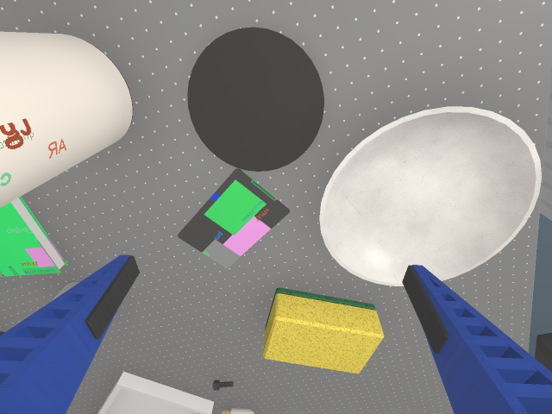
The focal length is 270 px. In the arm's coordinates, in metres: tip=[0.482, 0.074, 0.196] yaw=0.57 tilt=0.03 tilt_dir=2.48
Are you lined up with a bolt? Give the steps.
Bolt: at (221, 384)
Where the gripper would land: (279, 162)
Gap right in the picture ≈ -0.068 m
Gap up in the picture ≈ -0.301 m
Picture right, in the arm's axes = (cos(yaw), sin(yaw)) = (cos(0.57), sin(0.57)) = (0.842, 0.540)
Picture up, in the arm's axes = (-sin(yaw), cos(yaw)) = (-0.540, 0.842)
Move = gap right × picture right + gap up × picture up = -0.068 × (0.842, 0.540) + (-0.301) × (-0.540, 0.842) = (0.105, -0.290) m
Goal = tip + move = (0.482, 0.074) + (0.105, -0.290) = (0.587, -0.216) m
Distance to move = √(0.105² + (-0.290)²) = 0.308 m
Lined up (within 0.02 m)? 0.308 ≥ 0.02, so no
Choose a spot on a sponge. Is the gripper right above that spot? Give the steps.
Sponge: at (321, 331)
Where the gripper would land: (279, 162)
Gap right in the picture ≈ 0.040 m
Gap up in the picture ≈ -0.142 m
Picture right, in the arm's axes = (cos(yaw), sin(yaw)) = (cos(0.57), sin(0.57)) = (0.842, 0.540)
Picture up, in the arm's axes = (-sin(yaw), cos(yaw)) = (-0.540, 0.842)
Move = gap right × picture right + gap up × picture up = 0.040 × (0.842, 0.540) + (-0.142) × (-0.540, 0.842) = (0.110, -0.098) m
Goal = tip + move = (0.482, 0.074) + (0.110, -0.098) = (0.592, -0.024) m
Distance to move = √(0.110² + (-0.098)²) = 0.147 m
Lined up (within 0.02 m)? 0.147 ≥ 0.02, so no
